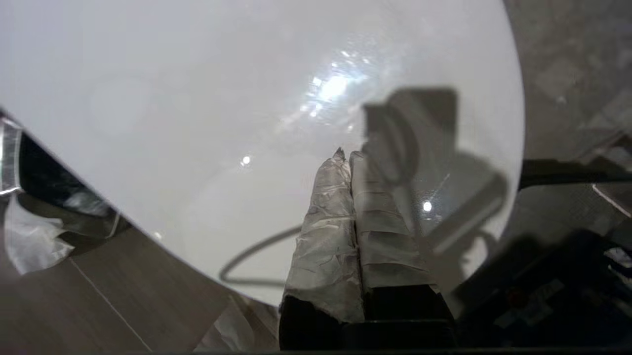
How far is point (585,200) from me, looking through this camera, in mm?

422 millimeters

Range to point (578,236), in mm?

425 millimeters

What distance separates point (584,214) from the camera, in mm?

423 millimeters

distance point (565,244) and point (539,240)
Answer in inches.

1.2 inches

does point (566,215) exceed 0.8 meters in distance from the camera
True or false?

false

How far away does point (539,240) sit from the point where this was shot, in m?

0.439 meters

